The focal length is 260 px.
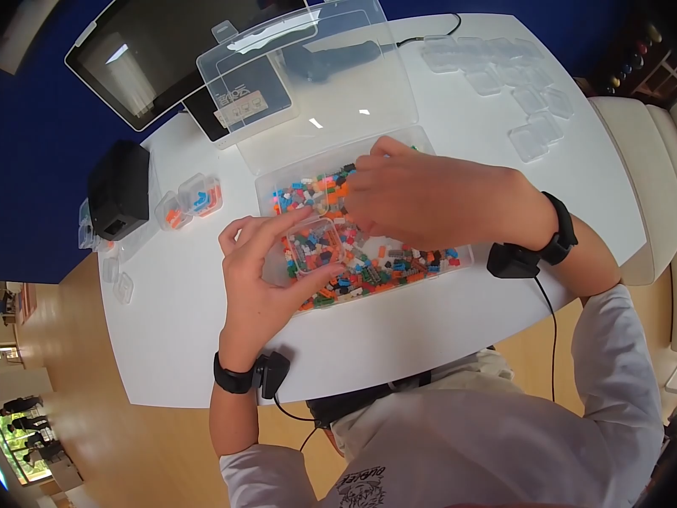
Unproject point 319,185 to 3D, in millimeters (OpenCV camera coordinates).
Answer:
(-25, -92, 339)

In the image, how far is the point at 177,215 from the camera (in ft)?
1.16

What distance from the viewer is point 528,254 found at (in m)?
0.21

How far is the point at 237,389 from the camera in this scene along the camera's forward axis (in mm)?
261

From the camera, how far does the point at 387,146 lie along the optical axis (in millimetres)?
230

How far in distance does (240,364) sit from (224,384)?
4.2cm

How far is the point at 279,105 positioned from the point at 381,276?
0.942 ft

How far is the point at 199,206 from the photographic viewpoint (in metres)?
0.35

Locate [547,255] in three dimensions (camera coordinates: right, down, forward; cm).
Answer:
(19.4, 0.1, 18.2)

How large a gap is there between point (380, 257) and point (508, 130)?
0.933ft

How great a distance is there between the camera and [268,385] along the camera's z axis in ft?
0.96

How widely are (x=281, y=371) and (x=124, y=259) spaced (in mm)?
430

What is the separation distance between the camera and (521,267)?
21.3cm

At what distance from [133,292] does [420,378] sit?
574 millimetres

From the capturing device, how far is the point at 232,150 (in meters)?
0.38

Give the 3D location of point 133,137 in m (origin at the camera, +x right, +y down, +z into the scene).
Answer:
(-0.474, -0.275, 0.415)

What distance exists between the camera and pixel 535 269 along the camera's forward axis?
0.724 ft
